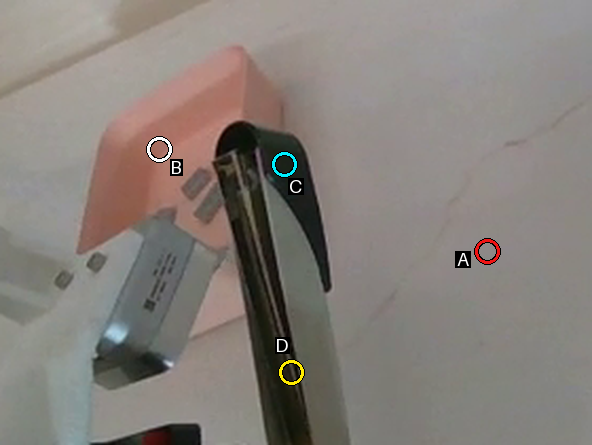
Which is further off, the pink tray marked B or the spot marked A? the pink tray marked B
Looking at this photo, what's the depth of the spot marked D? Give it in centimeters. 27.2 cm
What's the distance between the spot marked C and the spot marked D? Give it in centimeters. 7.3 cm
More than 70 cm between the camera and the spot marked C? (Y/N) N
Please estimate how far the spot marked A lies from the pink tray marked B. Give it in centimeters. 29.2 cm
